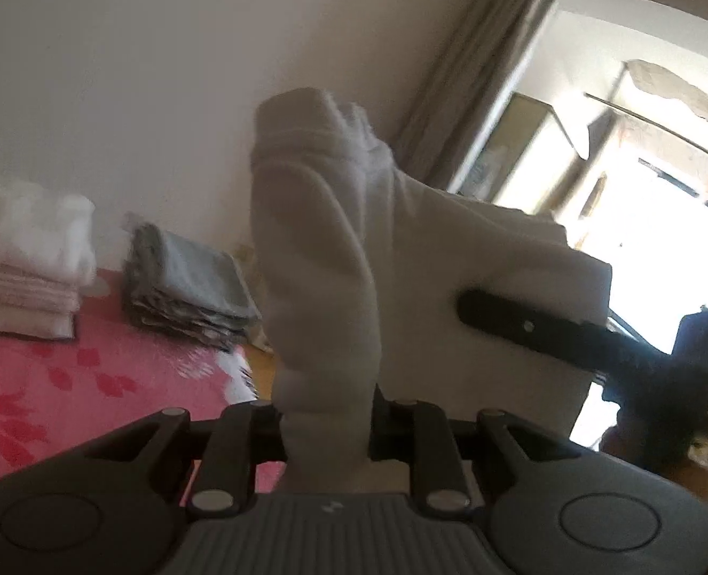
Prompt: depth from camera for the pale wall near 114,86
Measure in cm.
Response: Approx. 108.7 cm.

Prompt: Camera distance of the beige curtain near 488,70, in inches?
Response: Approx. 58.4 in.

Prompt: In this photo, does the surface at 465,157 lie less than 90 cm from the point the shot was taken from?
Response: No.

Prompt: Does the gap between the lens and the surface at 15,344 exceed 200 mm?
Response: Yes.

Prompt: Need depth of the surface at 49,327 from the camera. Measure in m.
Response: Approx. 0.518 m.

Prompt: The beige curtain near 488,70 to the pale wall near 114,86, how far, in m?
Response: Approx. 1.493 m.

